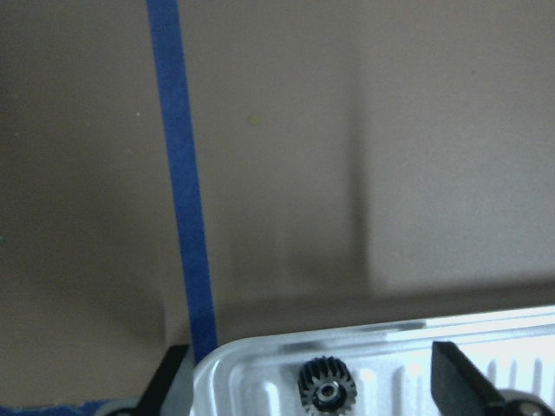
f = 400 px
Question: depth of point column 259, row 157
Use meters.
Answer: 0.145 m

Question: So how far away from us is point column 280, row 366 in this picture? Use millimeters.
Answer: 162 mm

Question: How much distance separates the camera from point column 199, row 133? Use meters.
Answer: 0.142 m

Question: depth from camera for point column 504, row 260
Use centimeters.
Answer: 15.9 cm

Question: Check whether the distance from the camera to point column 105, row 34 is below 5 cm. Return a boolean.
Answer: false

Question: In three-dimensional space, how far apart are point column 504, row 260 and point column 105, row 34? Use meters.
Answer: 0.168 m

